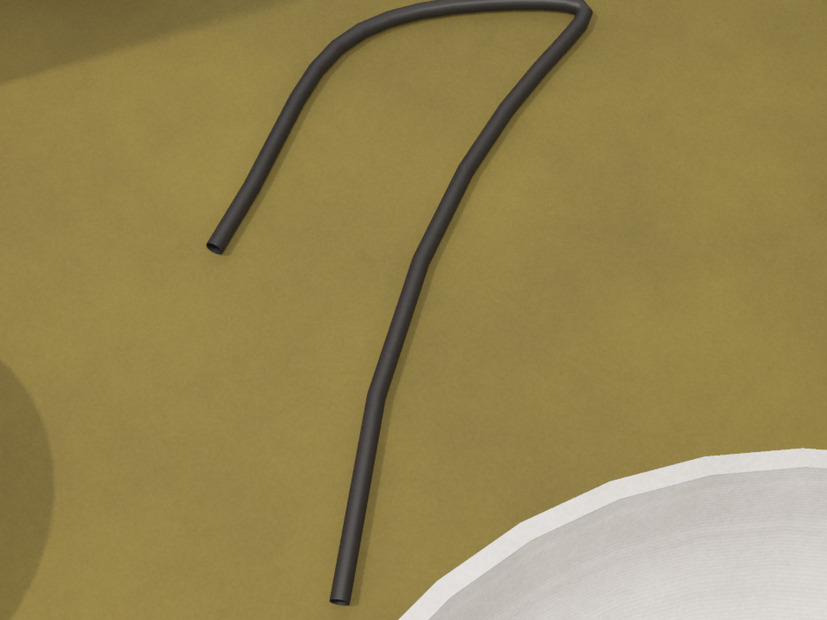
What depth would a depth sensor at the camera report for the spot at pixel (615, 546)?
~19.8 centimetres.
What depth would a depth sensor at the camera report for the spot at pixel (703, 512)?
~19.9 centimetres.
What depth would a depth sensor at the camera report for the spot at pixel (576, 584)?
~19.9 centimetres.
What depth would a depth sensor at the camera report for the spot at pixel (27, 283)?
~26.5 centimetres.
